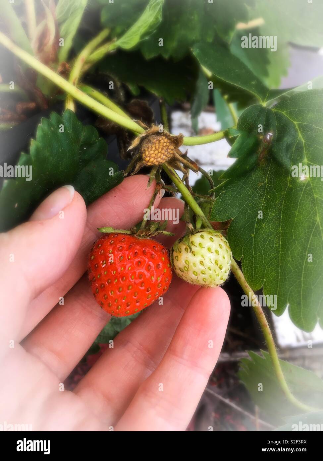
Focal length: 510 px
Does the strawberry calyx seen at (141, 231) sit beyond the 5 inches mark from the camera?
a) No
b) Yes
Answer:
b
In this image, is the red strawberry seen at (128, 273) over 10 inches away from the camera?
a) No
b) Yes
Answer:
a
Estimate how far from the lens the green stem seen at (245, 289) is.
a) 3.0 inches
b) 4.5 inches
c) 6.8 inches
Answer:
c
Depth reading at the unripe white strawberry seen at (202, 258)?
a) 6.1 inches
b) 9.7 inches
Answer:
a
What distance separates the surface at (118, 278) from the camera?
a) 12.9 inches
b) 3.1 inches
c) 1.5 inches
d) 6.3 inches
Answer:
d
